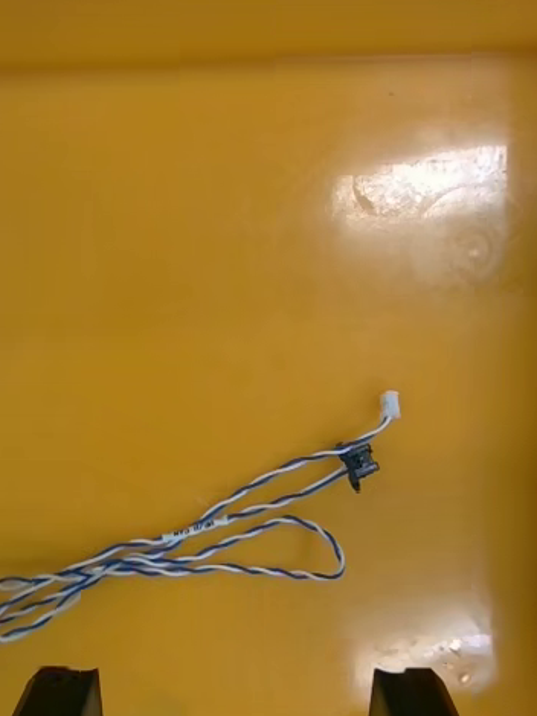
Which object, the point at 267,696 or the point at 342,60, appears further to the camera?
the point at 267,696

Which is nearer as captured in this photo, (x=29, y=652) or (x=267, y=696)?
(x=29, y=652)

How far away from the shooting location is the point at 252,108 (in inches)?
6.67

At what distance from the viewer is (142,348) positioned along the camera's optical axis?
0.173m

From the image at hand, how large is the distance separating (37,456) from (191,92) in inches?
4.37

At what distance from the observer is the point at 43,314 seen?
16.6 cm

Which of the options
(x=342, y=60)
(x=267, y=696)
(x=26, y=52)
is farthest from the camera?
(x=267, y=696)

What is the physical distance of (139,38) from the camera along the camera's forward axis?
0.155 meters

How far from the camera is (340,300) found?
0.604 feet

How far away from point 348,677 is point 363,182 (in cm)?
16.7

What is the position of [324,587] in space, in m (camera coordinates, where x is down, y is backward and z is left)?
(0.077, -0.200, -0.019)

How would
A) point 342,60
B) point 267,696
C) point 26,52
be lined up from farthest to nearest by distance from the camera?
point 267,696, point 342,60, point 26,52

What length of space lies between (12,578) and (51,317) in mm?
80

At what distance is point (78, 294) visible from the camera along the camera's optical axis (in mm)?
167

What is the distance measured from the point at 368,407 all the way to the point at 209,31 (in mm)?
115

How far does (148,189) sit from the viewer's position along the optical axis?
167 millimetres

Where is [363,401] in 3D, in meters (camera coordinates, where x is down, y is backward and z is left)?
(0.014, -0.191, -0.030)

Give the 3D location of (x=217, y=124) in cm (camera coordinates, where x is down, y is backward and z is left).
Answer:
(-6.4, -16.8, 1.4)

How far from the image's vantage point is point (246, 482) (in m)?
0.187

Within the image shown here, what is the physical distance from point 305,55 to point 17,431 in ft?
0.436

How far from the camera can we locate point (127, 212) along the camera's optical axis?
166 mm
